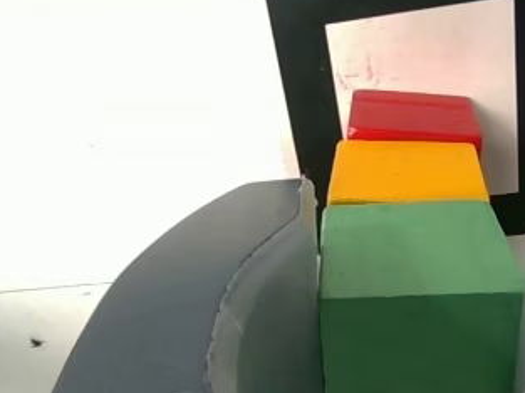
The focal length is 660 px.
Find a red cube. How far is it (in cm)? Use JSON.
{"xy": [383, 115], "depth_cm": 20.8}
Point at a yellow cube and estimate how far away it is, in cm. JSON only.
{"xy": [373, 170], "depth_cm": 17.7}
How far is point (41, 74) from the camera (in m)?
0.236
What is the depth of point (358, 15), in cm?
21.5
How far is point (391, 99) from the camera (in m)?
0.219
